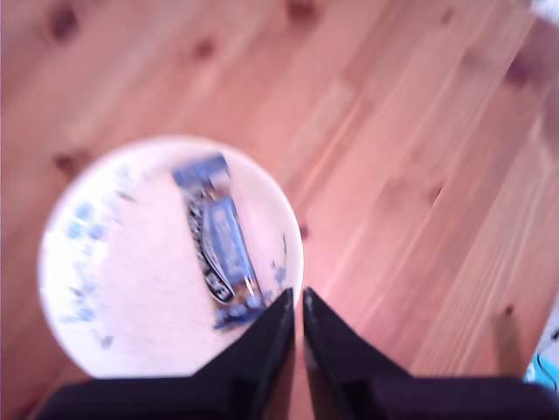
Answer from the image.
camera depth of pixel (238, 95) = 0.43 m
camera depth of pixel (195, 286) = 0.35 m
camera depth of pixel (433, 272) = 0.37 m
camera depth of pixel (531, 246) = 0.38 m
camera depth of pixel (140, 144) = 0.41 m
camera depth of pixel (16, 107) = 0.41 m
